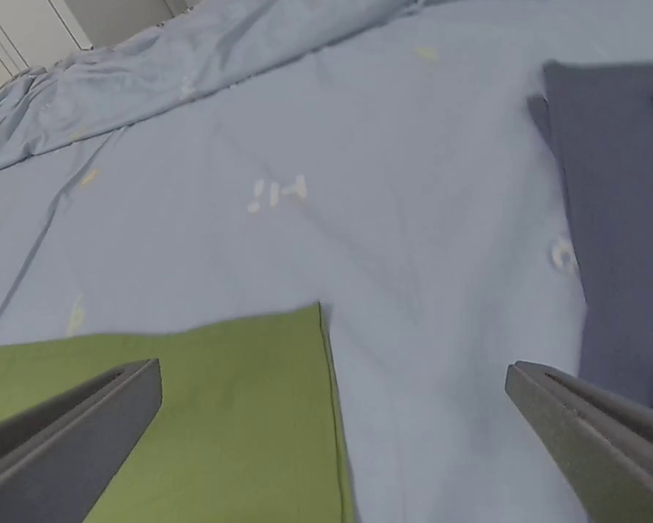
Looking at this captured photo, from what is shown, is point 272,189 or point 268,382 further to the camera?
point 272,189

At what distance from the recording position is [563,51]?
0.279 m

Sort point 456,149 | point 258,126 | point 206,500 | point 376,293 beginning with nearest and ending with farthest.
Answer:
point 206,500 → point 376,293 → point 456,149 → point 258,126

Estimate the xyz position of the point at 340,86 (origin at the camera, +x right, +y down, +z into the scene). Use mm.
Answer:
(14, -177, 359)

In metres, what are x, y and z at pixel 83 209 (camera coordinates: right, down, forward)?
(-0.276, -0.049, 0.385)

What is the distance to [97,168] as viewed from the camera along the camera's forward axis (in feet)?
1.433

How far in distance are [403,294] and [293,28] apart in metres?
0.384

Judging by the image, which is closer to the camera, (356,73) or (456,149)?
(456,149)

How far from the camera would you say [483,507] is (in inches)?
5.61

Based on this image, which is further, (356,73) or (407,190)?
(356,73)

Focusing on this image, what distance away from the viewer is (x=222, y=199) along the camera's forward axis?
0.310m

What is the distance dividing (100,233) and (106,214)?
2.7cm

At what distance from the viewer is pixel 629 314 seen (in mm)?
153

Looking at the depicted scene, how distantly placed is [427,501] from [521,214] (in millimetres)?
160

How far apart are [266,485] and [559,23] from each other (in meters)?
0.464

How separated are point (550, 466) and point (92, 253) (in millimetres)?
378

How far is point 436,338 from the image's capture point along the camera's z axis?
7.50 inches

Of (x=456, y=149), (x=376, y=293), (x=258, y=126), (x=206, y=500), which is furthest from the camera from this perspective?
(x=258, y=126)

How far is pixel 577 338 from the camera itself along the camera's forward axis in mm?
165

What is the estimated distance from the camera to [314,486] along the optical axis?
0.547ft

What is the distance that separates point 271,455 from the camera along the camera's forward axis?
0.180 m

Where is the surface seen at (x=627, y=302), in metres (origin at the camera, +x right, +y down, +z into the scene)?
(0.144, 0.026, 0.156)

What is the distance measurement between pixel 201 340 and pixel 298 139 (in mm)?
191
